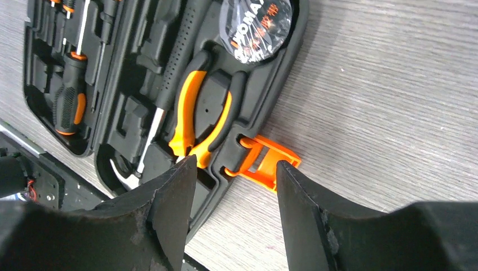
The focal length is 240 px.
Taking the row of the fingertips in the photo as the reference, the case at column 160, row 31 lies above it.
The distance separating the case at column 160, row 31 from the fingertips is 13.0 centimeters.
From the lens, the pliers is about 20.8 centimeters away.
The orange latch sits 5.6 centimeters from the gripper's fingertips.
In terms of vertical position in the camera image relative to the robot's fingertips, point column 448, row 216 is further down.
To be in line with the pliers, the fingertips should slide 4.7 centimeters to the left.
